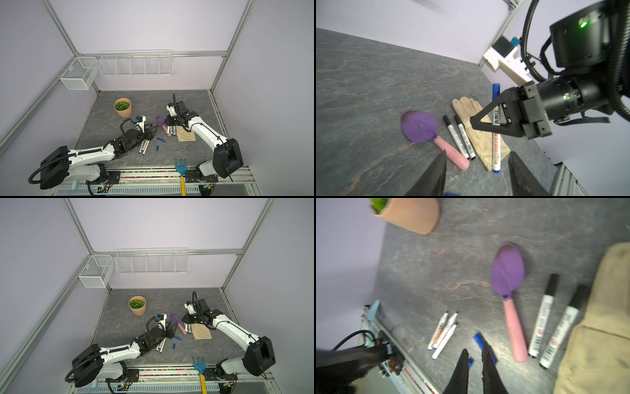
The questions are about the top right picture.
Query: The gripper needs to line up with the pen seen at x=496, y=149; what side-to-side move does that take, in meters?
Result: right: 0.033 meters
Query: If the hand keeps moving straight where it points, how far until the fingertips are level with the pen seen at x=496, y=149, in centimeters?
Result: around 5.5 centimeters
